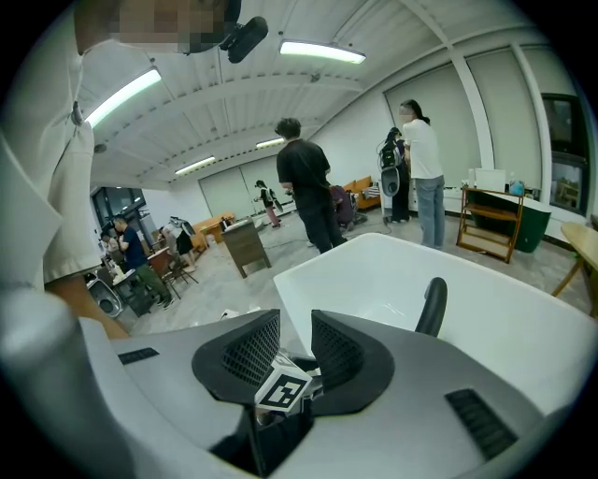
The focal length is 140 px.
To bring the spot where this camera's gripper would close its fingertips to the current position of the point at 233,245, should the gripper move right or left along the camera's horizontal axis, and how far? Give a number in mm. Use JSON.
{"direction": "left", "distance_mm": 862}

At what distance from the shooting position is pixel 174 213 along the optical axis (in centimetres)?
413.2

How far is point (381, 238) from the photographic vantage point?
32.98 inches

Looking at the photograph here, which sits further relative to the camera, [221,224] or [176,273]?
[176,273]

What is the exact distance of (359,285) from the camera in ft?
2.909

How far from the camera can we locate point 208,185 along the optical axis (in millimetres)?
4213

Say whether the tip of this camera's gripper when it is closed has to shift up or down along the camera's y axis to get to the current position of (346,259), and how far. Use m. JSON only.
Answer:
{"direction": "down", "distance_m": 0.067}

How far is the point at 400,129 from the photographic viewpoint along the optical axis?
1986mm

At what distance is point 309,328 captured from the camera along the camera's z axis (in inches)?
17.75

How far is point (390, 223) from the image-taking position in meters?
2.190

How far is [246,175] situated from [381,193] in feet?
13.680

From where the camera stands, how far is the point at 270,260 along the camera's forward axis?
2.283 metres

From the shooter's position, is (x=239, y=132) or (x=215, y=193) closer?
(x=239, y=132)

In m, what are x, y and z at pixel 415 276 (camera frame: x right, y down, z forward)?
(0.644, 0.195, 0.633)

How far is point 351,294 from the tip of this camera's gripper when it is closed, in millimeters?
905

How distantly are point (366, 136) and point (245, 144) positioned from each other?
333.9 cm

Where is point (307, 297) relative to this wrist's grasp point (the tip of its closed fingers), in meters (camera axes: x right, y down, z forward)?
(0.062, 0.266, 0.650)

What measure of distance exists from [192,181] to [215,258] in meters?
3.049

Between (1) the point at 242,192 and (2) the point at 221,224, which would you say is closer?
(2) the point at 221,224

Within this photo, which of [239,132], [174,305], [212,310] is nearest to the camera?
[212,310]

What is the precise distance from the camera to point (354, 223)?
2597 mm

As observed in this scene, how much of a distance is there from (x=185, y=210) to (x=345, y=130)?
18.724 feet

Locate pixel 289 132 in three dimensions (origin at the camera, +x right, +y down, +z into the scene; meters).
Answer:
(-0.078, -0.967, 1.077)

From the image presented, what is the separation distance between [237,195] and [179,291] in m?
3.536

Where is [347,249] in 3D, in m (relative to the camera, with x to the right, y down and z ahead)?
(0.317, 0.054, 0.881)

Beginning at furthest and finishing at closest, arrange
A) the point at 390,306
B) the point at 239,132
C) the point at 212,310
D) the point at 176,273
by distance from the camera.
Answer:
the point at 239,132 > the point at 176,273 > the point at 212,310 > the point at 390,306

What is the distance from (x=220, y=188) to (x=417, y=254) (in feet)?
17.460
